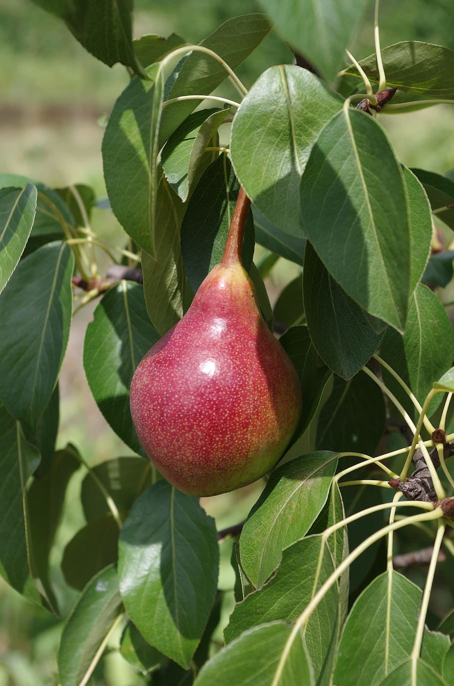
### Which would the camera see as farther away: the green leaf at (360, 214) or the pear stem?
pear stem

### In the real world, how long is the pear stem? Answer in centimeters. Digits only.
2.9

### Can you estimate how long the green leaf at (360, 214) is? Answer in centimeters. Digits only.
7.0

